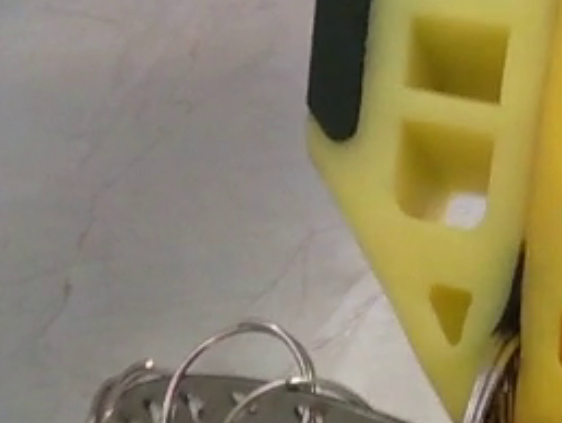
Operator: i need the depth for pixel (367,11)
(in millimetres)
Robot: ~88 mm
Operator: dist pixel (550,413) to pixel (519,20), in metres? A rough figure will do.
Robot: ~0.04 m
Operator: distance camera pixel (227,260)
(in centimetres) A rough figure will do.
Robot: ~31 cm
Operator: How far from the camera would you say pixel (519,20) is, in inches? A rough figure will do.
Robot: ~3 in
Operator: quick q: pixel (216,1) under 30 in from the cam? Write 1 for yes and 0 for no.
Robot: 1
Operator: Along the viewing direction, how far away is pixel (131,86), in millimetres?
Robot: ~384 mm
